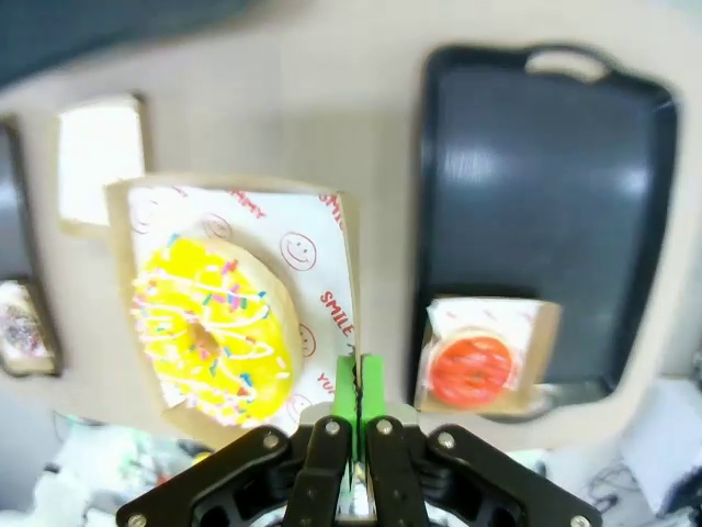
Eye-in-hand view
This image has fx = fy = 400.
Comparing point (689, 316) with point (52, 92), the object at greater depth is point (689, 316).
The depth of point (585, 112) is 12.8 inches.
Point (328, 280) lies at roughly 5.8 inches from the camera.
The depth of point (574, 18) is 11.5 inches.
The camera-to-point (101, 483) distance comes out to 24.7 inches.
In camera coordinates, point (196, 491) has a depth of 3.0 inches.
